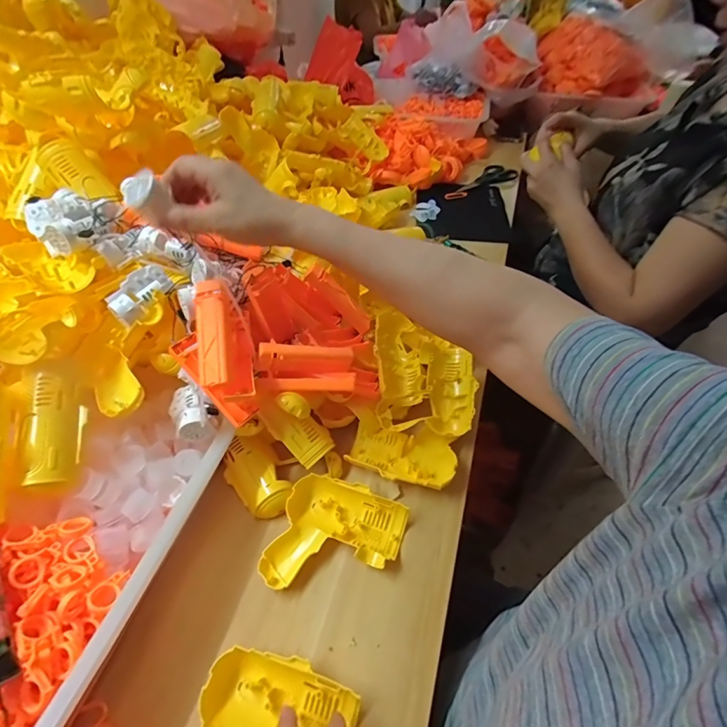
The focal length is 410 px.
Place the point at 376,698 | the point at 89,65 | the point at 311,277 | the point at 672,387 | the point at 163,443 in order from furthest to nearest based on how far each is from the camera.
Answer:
1. the point at 89,65
2. the point at 311,277
3. the point at 163,443
4. the point at 376,698
5. the point at 672,387

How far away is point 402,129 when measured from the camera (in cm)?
99.7

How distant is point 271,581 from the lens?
0.418 meters

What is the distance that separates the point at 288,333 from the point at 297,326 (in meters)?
0.015

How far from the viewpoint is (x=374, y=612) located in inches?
16.19

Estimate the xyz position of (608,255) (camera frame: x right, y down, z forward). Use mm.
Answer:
(407, -179, 683)

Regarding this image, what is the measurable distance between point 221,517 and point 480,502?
2.011 feet

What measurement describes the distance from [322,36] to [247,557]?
1.243 metres

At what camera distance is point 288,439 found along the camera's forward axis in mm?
476

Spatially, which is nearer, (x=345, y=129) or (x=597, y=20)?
(x=345, y=129)

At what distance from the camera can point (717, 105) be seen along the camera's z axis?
59.2 cm

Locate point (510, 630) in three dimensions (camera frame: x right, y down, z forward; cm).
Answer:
(11.8, 21.4, 33.0)

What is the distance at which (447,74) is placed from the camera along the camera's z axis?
114.3 centimetres

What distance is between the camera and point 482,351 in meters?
0.350

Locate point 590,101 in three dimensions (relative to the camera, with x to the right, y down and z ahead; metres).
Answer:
(0.647, -0.747, 1.172)

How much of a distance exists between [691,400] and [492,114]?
4.126ft

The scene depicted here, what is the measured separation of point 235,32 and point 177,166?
94.1 centimetres

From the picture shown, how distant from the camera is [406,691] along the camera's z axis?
0.373 meters

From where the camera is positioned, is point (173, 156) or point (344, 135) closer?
point (173, 156)

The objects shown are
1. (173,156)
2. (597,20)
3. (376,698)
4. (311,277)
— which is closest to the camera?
(376,698)

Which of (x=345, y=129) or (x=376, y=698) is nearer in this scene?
(x=376, y=698)

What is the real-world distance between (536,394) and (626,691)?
19.0 cm

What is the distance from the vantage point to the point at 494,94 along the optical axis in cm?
117.0
